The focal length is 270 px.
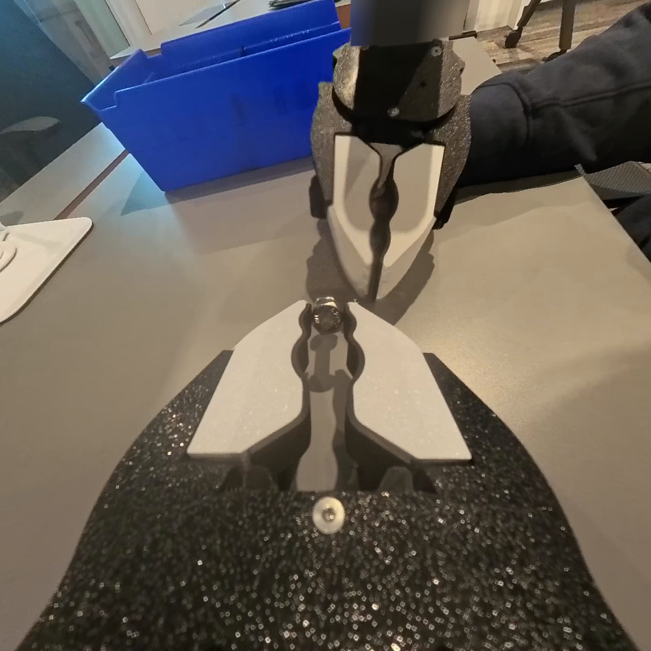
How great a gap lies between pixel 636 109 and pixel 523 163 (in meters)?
0.073

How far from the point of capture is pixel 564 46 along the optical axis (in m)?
1.756

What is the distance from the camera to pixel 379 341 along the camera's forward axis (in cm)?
10.1

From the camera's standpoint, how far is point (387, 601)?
0.132ft

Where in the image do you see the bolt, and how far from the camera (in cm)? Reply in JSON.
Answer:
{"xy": [327, 319], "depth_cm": 13.9}

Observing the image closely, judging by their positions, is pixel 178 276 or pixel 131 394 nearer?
pixel 131 394

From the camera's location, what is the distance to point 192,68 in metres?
0.406

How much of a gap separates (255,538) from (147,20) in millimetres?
4726

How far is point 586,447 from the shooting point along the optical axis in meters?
0.131

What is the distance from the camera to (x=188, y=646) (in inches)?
1.44

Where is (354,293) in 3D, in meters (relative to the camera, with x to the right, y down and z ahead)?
(0.022, -0.024, 0.208)

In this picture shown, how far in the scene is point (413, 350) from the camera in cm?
9.6

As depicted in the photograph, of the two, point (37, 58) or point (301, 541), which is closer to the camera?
point (301, 541)

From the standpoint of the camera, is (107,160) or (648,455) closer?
(648,455)

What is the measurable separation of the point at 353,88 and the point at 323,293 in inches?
4.93

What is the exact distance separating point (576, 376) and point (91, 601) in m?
0.203

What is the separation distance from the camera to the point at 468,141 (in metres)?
0.155

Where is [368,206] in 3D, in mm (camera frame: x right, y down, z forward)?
(24, -67, 155)
